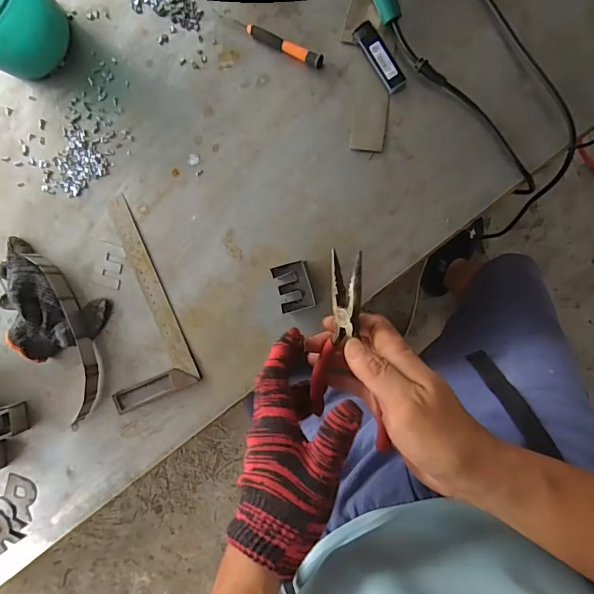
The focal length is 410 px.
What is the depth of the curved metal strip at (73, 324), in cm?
51.0
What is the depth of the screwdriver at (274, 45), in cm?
47.5
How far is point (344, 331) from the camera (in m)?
0.330
